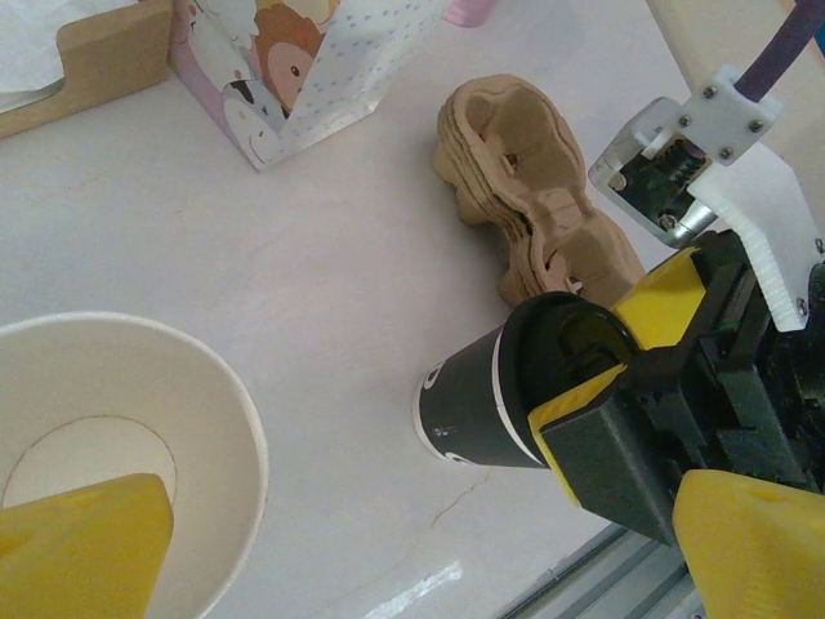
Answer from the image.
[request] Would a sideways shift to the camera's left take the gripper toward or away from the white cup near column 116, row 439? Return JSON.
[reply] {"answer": "toward"}
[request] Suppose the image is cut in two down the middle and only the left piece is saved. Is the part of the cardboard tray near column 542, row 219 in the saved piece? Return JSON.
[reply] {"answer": "no"}
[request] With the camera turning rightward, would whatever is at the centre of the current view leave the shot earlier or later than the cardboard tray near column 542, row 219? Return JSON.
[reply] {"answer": "earlier"}
